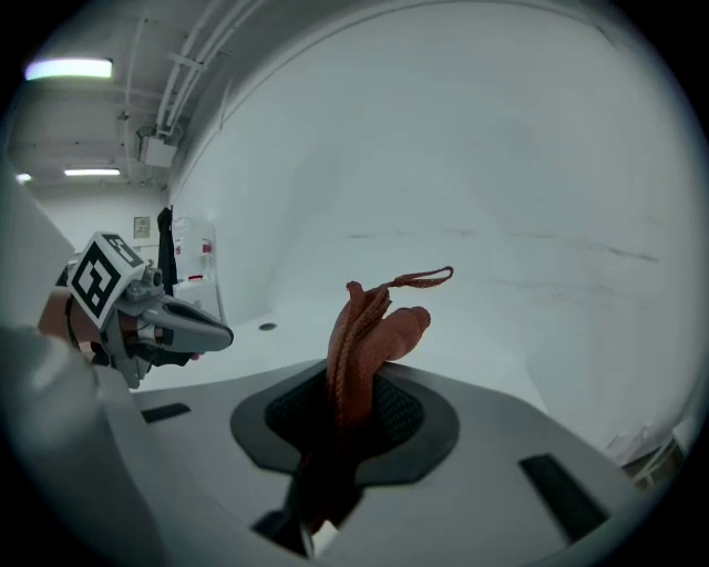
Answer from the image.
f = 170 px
**From pixel <242, 303>, how far is pixel <452, 363> (cm)? Digits only.**
103

**Not the pixel distance, the real one: how far is pixel <305, 138> from the cloth seen at <371, 329> (cm)? Digits only.**
73

**From where this photo was taken, how far away is the cloth seen at <371, 329> (cm)? Digits only.**
10

